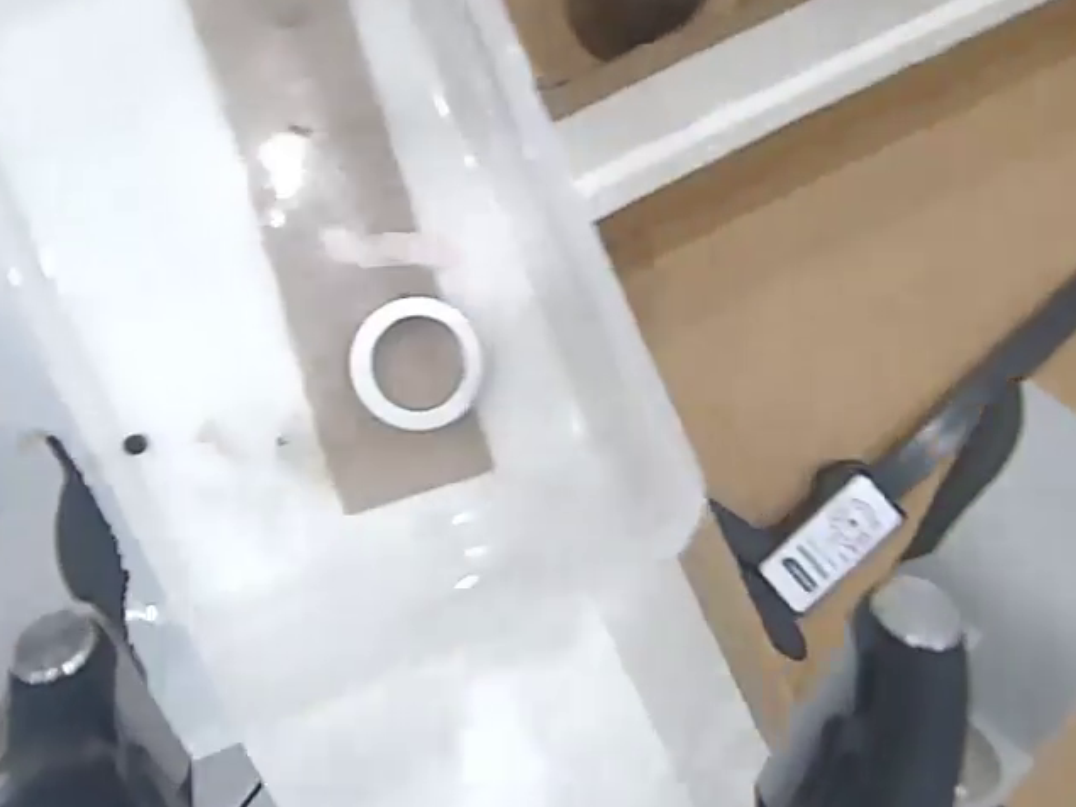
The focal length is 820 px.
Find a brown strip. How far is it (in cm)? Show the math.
Position in the image: (277, 22)
Endpoints: (266, 248), (411, 204)
Span in pixels = √((411 - 266)² + (248 - 204)²) = 152 px
Physical span ≈ 5.8 cm
Distance from the camera = focal length × physical span / span in pixels = 820 × 5.8 / 152 = 31.3 cm
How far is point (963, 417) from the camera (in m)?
0.320
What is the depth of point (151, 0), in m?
0.305
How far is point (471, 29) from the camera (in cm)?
23.2
